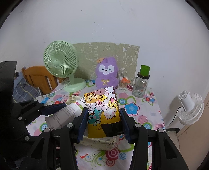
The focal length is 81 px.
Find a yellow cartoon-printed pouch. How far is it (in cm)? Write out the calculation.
Location: (103, 106)
Edges: (88, 115), (119, 111)
Span in the image = √((119 − 88)² + (115 − 111)²) = 31 px
Real span ≈ 4.1 cm
Depth = focal length × real span ÷ span in the image = 81 × 4.1 ÷ 31 = 10.7 cm
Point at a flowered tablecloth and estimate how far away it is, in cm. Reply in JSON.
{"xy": [135, 108], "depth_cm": 38.8}
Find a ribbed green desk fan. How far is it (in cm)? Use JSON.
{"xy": [61, 64], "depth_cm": 34.6}
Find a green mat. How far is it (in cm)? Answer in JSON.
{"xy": [108, 52], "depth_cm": 48.7}
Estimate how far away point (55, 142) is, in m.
0.061
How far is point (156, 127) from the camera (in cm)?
28.3
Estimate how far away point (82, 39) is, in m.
0.462
